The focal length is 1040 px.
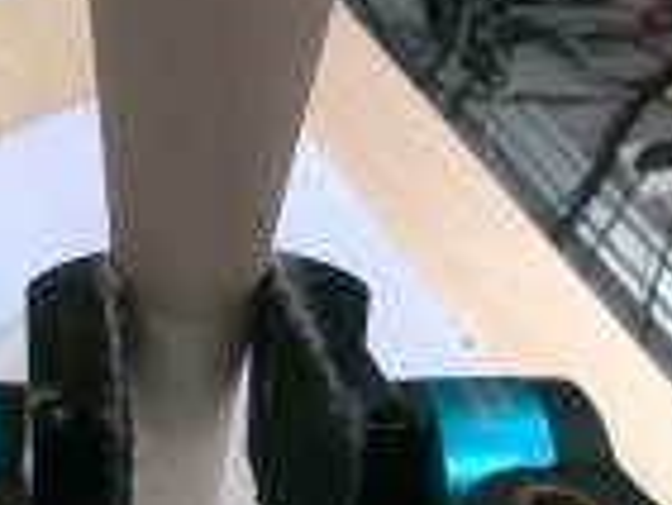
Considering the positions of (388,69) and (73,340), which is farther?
(388,69)

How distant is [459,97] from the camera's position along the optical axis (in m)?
1.452

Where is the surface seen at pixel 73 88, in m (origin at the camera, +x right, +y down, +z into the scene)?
(-0.133, -0.084, 0.517)

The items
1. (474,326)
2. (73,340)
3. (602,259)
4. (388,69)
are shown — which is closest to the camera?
(73,340)

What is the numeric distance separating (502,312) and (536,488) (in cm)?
42.4

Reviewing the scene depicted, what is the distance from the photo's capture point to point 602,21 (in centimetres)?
150.8

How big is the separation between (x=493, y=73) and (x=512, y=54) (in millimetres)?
61

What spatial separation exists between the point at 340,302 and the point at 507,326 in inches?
15.78

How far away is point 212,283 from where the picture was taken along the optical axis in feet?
0.315

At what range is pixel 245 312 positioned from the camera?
10.5 centimetres

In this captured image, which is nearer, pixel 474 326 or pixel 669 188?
pixel 474 326

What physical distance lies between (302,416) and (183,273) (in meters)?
0.017

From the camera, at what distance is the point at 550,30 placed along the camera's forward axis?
1.486 metres

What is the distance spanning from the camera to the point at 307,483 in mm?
88

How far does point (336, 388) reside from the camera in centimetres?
8.3

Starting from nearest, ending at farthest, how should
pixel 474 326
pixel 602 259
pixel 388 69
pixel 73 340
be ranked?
pixel 73 340 → pixel 474 326 → pixel 388 69 → pixel 602 259

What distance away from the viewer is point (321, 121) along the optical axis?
53.6 cm

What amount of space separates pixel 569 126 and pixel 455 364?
1052 mm

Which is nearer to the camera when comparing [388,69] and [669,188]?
[388,69]

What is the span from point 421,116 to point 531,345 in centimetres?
13.2

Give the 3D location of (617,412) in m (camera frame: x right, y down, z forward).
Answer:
(0.115, 0.069, 0.478)

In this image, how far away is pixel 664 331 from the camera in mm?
1302

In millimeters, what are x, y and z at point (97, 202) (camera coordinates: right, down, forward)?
(-109, -23, 467)
